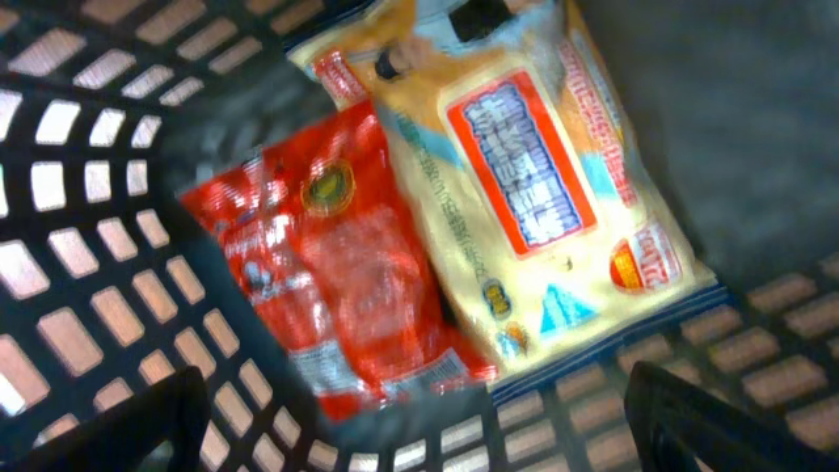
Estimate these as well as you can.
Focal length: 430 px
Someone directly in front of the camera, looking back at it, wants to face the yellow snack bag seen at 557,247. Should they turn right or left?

left

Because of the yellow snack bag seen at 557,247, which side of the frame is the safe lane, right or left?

left

